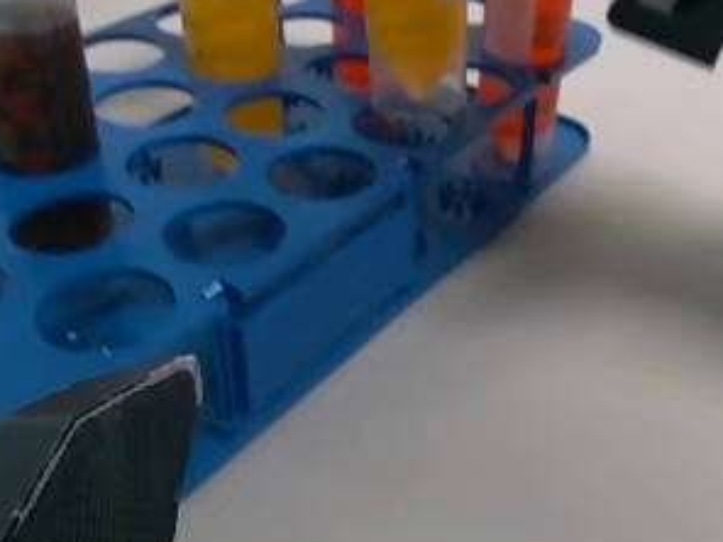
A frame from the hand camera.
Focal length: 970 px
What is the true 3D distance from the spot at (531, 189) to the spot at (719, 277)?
68 millimetres

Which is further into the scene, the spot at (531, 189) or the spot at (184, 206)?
the spot at (531, 189)

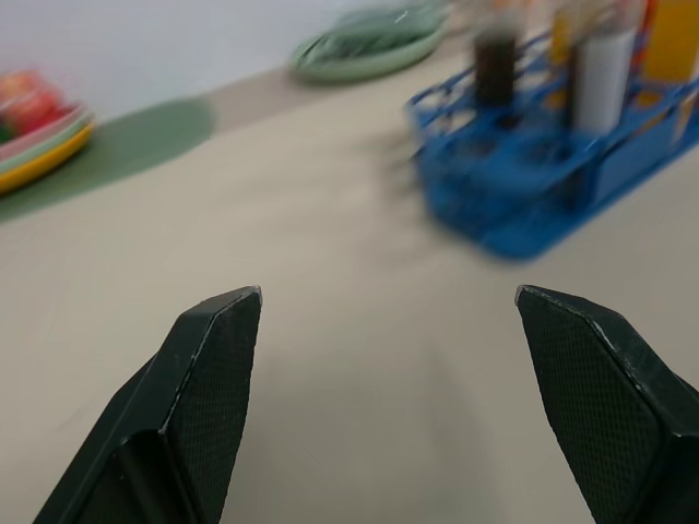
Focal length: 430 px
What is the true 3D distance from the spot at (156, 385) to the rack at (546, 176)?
184 millimetres

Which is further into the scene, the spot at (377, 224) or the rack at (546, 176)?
the spot at (377, 224)

